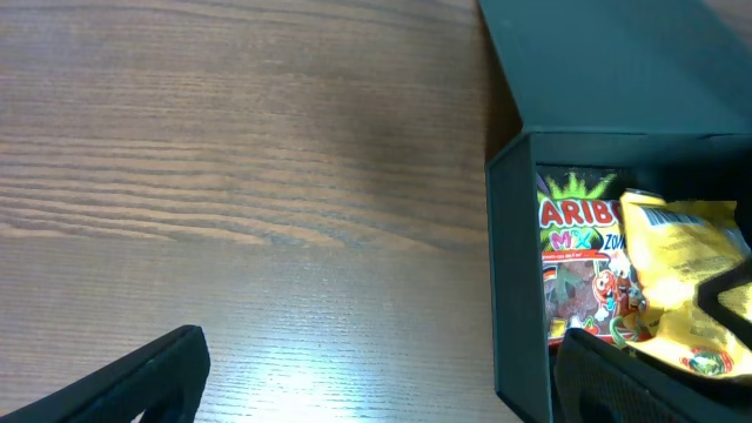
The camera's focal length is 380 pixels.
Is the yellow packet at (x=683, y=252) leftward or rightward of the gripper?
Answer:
right
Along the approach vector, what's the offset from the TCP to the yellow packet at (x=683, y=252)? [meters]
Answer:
0.156
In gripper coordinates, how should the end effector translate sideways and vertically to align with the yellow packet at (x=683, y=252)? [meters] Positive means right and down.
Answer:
[0.214, 0.070]
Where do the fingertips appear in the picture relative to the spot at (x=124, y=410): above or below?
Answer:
above
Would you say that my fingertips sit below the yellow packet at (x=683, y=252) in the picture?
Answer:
yes
